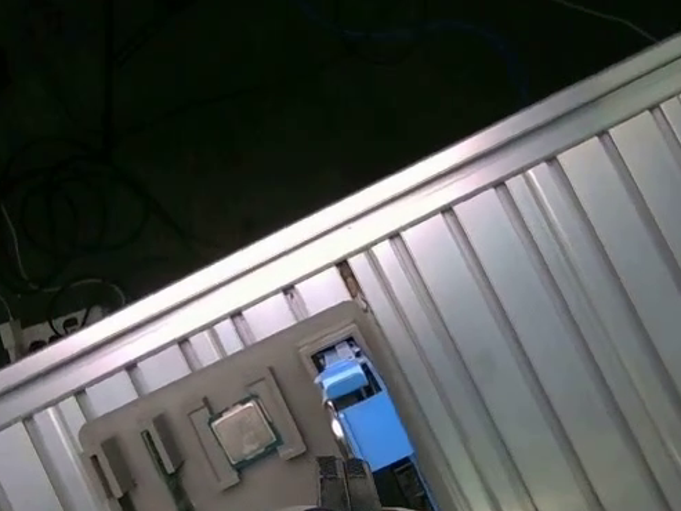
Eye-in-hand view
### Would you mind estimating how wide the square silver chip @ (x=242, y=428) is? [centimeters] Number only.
3.4

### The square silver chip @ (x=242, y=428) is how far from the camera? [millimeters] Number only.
347

